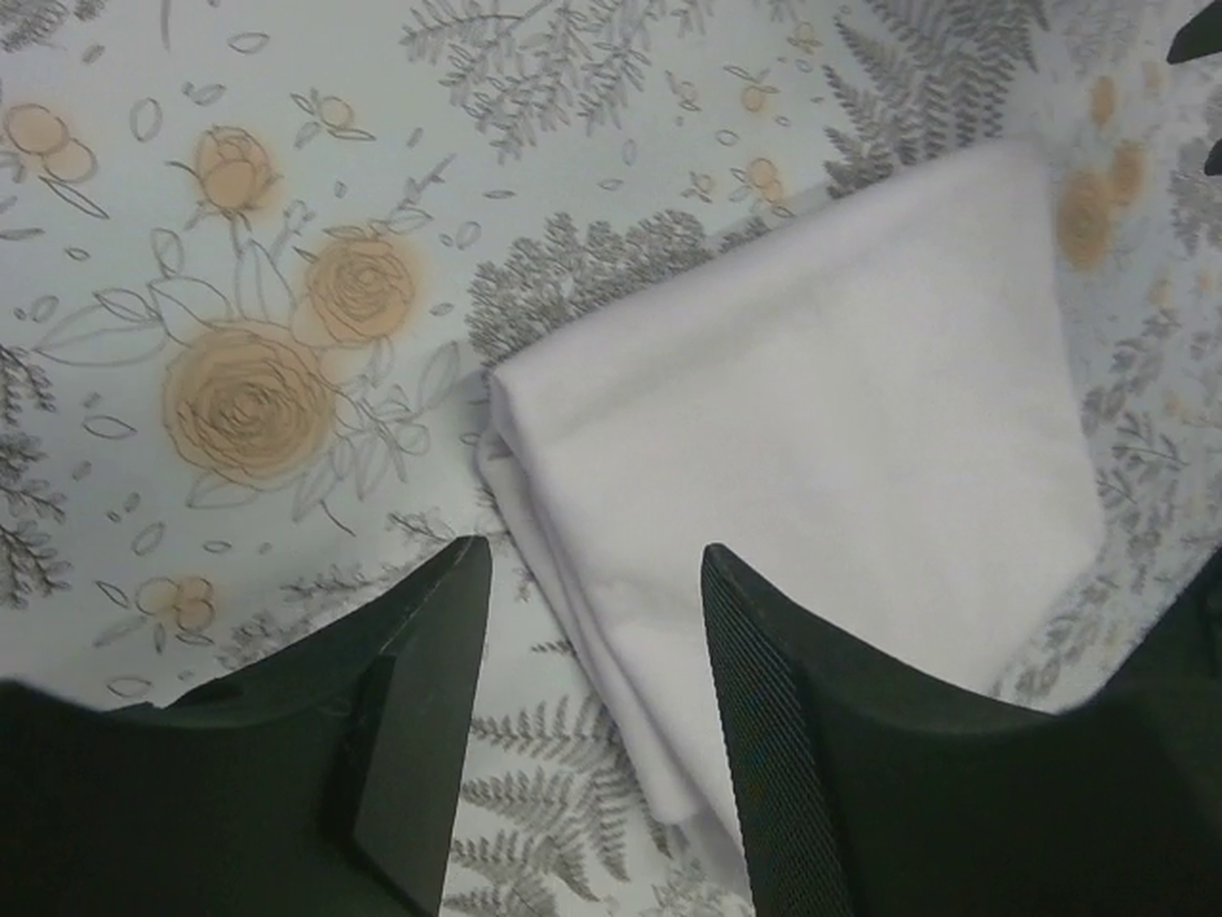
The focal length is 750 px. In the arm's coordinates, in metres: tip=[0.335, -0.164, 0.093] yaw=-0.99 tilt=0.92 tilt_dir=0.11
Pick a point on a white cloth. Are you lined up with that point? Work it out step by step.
White cloth: at (842, 402)
Where the gripper would land if it went straight down: (457, 506)
Offset right in the picture ≈ 0.124 m
Offset up in the picture ≈ 0.031 m
Picture right, in the arm's axes = (cos(yaw), sin(yaw)) = (cos(-0.99), sin(-0.99)) = (0.549, -0.836)
Picture up, in the arm's axes = (-sin(yaw), cos(yaw)) = (0.836, 0.549)
Move = offset right · picture right + offset up · picture up = 0.124 · (0.549, -0.836) + 0.031 · (0.836, 0.549) = (0.094, -0.087) m
Target = tip + move = (0.335, -0.164) + (0.094, -0.087) = (0.429, -0.251) m
Length of the move = √(0.094² + (-0.087)²) = 0.128 m
Lined up (within 0.02 m)? 0.128 ≥ 0.02, so no
